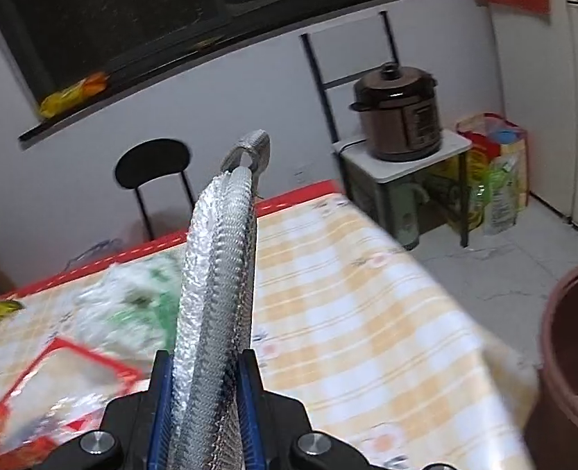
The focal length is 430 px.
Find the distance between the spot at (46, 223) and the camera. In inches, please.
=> Its depth is about 55.6in.
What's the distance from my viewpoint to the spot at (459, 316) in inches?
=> It's 15.2in away.
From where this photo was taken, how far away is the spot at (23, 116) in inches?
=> 48.1in.
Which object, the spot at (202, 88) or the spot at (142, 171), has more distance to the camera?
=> That would be the spot at (202, 88).
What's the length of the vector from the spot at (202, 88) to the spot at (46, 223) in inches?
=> About 30.2in, straight-line.
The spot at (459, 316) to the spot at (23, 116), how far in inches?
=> 56.5in
